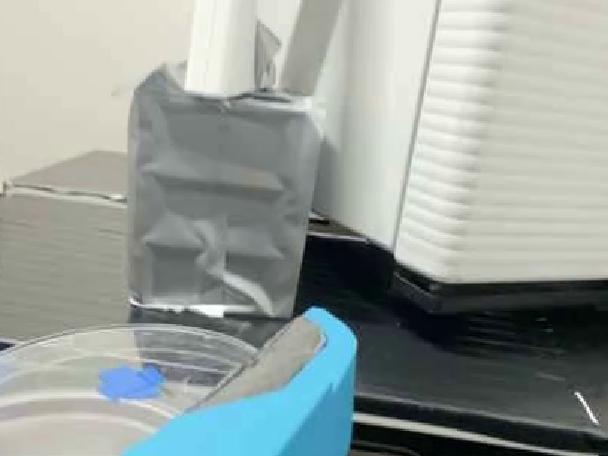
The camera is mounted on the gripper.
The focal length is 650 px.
does the spot at (x=57, y=63) sit further than 20 inches away from the lens
Reply YES or NO.
=> YES
Estimate the real-world distance between the spot at (x=70, y=210) and the spot at (x=499, y=175). Round it. Spell it out.
=> fourteen inches
the depth at the spot at (x=70, y=210)? Round it. Spell it out.
=> twenty-one inches
